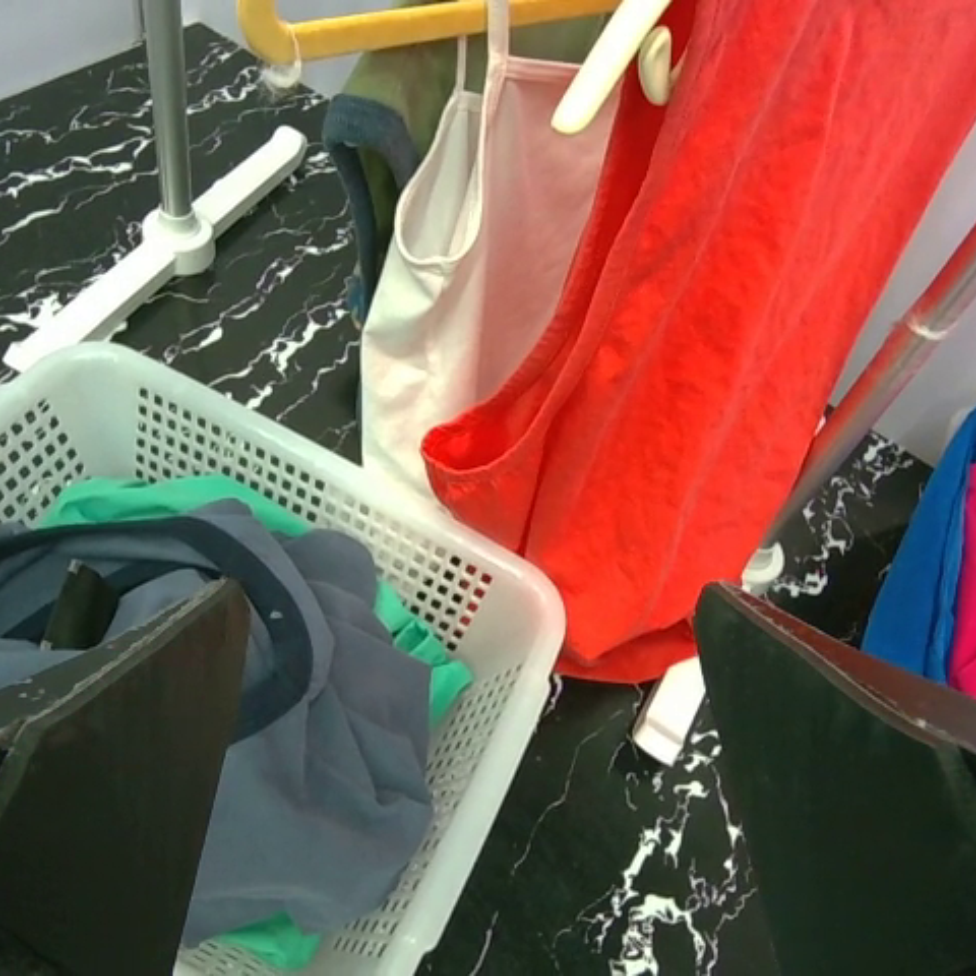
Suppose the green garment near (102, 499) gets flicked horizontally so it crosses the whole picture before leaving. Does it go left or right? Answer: right
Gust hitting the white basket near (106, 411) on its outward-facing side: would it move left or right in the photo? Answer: right
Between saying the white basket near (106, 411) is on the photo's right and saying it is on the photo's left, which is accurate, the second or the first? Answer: the second
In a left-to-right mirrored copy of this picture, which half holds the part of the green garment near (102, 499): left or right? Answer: right
